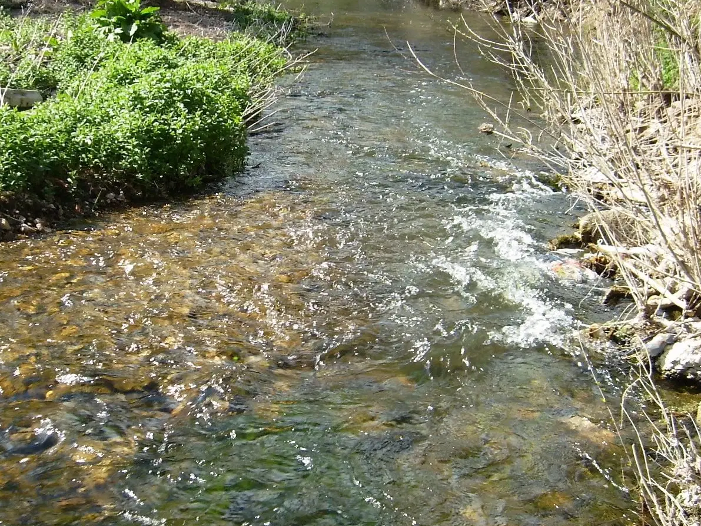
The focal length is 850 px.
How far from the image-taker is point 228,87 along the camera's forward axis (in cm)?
1143

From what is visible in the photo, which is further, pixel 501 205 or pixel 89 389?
pixel 501 205

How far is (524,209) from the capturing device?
9447 mm

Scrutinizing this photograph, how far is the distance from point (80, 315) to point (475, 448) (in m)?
3.15

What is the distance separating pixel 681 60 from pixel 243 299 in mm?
3563

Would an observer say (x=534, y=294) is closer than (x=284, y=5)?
Yes

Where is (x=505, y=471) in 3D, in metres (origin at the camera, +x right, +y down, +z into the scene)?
(0.88, 1.19, 4.91)

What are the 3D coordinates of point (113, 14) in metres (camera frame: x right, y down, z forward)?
(-3.81, -3.98, 13.40)

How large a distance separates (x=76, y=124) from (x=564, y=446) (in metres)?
6.16

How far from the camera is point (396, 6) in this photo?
2454cm

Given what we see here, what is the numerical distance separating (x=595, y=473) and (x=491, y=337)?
1719mm

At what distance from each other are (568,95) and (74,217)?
4845 mm

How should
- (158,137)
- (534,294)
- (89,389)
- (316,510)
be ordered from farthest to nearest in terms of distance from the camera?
1. (158,137)
2. (534,294)
3. (89,389)
4. (316,510)

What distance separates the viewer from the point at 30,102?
10177 mm

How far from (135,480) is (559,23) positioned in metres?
5.04

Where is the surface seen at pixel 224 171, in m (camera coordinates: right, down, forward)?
(-1.53, -1.10, 10.18)

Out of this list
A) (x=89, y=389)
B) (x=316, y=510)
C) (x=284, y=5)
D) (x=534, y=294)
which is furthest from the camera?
(x=284, y=5)

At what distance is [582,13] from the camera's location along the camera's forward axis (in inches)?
272

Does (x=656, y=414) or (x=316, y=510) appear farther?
(x=656, y=414)

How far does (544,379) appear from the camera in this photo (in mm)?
6018

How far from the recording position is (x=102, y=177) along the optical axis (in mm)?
8897

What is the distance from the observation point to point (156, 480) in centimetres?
452

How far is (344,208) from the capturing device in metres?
9.16
